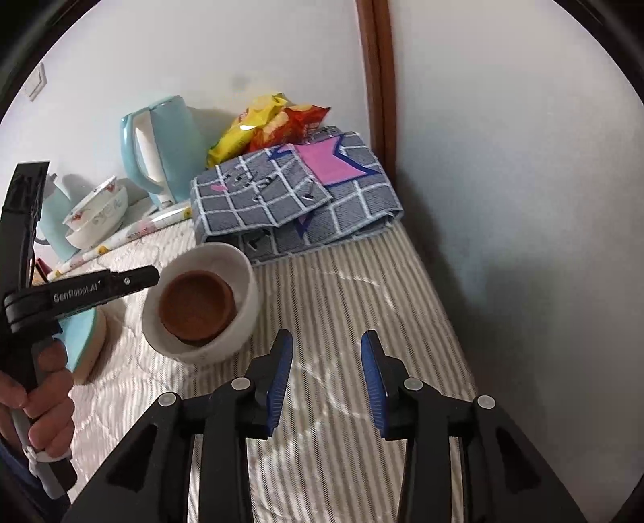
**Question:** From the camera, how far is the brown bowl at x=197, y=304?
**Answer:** approx. 20.9 centimeters

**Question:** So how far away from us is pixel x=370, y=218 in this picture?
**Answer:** approx. 26.3 centimeters

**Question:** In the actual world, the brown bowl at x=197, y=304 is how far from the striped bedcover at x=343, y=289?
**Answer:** approx. 14.5 centimeters

